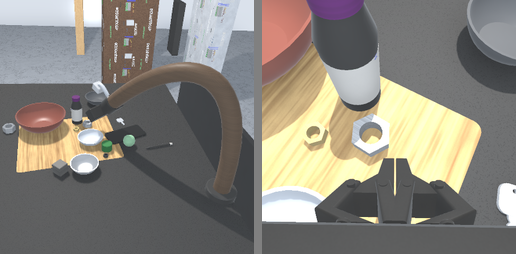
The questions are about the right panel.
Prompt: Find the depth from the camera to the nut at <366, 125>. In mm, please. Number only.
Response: 169

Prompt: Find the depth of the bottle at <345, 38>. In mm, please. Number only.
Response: 102

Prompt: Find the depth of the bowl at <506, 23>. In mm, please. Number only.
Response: 223

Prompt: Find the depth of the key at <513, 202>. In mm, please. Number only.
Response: 155

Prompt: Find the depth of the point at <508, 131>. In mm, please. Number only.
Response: 180

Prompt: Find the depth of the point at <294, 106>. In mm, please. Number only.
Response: 185

